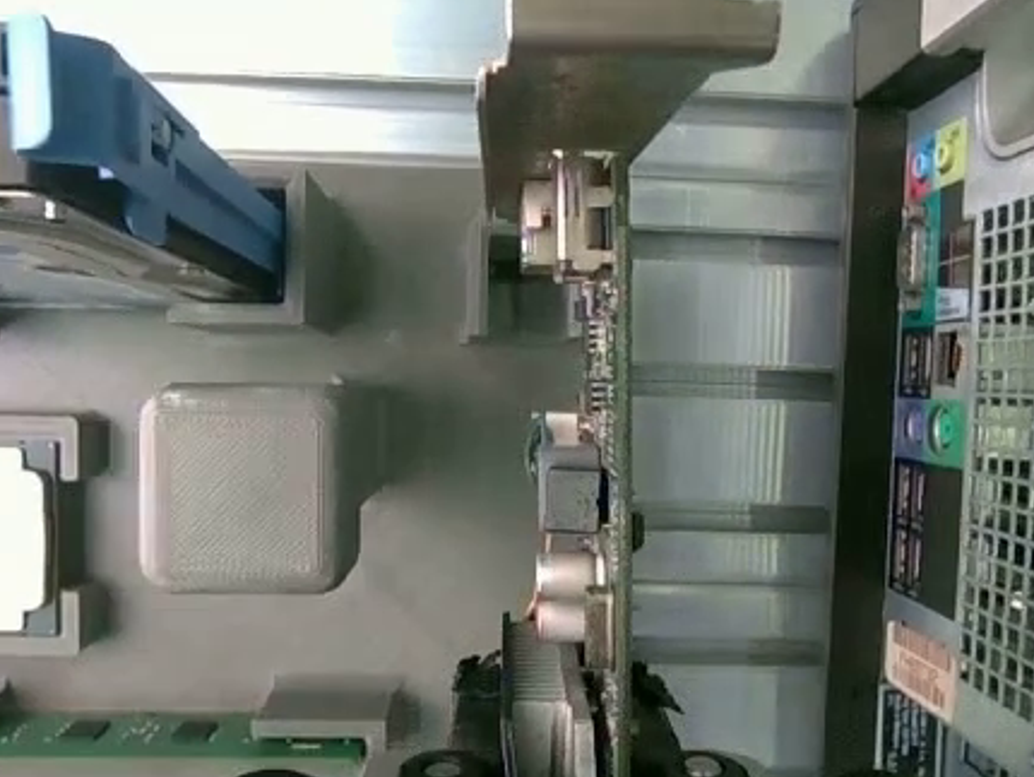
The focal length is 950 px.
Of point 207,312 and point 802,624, point 207,312 is higher.
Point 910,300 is 30mm above the table.
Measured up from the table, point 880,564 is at 17mm.
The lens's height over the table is 272mm.
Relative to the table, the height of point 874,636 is 16mm.
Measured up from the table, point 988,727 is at 70mm.
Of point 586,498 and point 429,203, point 429,203 is lower.
